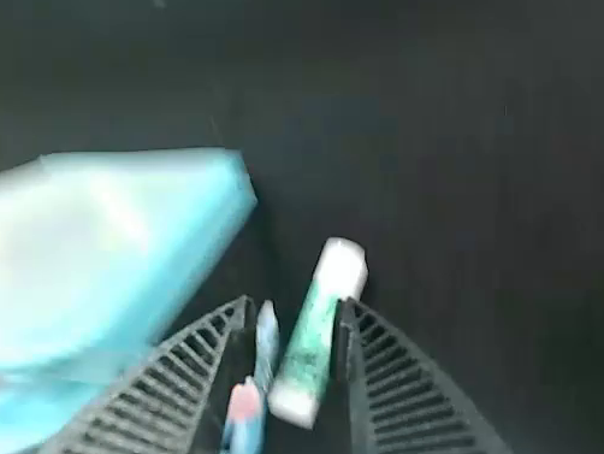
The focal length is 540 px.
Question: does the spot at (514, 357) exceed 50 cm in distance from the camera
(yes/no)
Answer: No

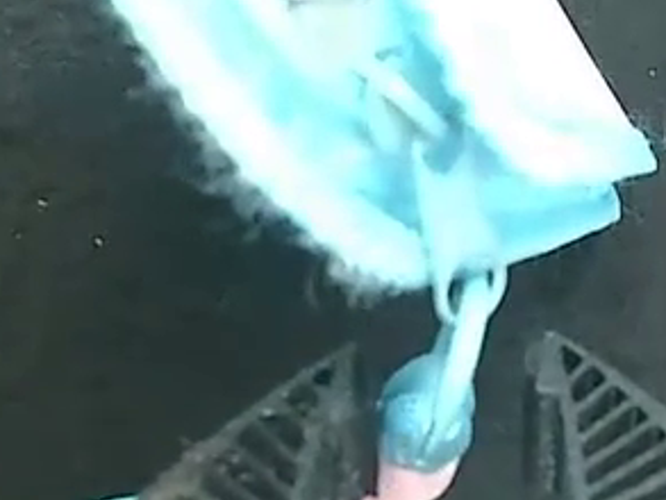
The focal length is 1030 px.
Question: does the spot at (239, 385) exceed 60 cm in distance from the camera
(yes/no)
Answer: No

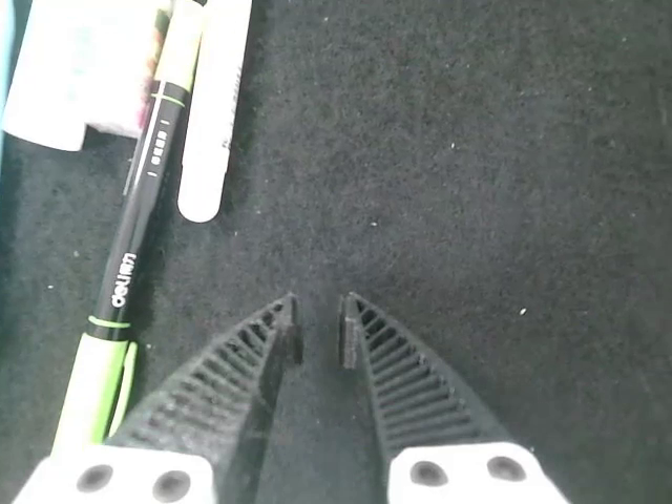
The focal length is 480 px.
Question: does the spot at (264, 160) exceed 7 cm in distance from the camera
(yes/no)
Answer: Yes

